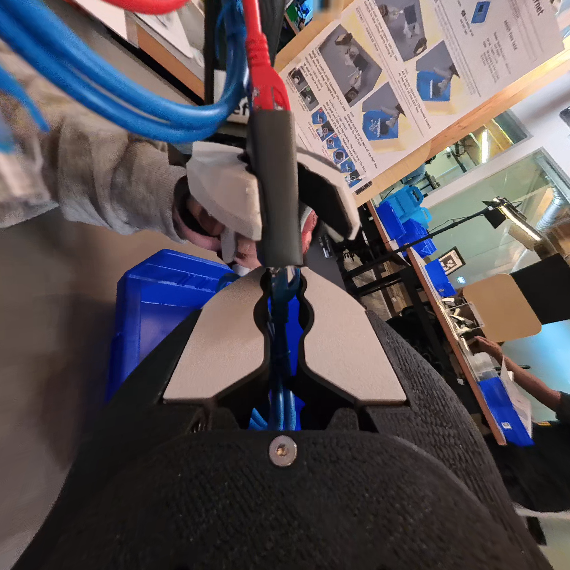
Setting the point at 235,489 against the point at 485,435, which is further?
the point at 485,435

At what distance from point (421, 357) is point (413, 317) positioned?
5.920ft

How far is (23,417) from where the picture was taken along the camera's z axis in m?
0.190

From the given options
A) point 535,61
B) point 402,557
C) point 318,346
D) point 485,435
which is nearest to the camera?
point 402,557

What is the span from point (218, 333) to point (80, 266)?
0.877 feet

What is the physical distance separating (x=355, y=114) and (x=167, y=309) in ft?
1.685

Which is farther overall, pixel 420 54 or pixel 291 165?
pixel 420 54

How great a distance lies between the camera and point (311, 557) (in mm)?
38

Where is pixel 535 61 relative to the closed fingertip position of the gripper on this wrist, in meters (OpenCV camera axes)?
(0.431, -0.377, 0.267)

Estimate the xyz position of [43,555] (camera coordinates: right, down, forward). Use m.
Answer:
(-0.041, 0.046, 0.040)

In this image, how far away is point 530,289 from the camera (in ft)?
3.962

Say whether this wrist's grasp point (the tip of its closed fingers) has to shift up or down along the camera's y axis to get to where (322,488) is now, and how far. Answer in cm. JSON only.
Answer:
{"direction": "down", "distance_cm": 4.6}

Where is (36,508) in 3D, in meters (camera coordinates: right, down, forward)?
(-0.184, 0.166, 0.177)

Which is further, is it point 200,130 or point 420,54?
point 420,54

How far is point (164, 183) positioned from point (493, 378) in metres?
1.879

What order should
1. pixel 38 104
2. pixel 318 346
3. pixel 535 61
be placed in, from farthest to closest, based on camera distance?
pixel 535 61
pixel 38 104
pixel 318 346

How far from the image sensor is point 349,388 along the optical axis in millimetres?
66

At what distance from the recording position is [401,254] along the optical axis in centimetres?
194.0

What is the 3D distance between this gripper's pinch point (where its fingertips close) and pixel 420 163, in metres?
0.522

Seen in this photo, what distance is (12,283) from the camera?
21.5 cm

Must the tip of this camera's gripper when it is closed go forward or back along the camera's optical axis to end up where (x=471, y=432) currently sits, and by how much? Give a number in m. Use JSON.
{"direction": "back", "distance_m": 0.088}

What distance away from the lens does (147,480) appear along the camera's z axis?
0.046m

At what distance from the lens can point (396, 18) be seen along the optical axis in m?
0.439

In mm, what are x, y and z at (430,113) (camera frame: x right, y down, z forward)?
(292, -343, 478)

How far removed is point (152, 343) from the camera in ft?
0.924

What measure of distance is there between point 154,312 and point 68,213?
132 millimetres

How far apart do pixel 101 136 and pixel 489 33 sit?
2.099 feet
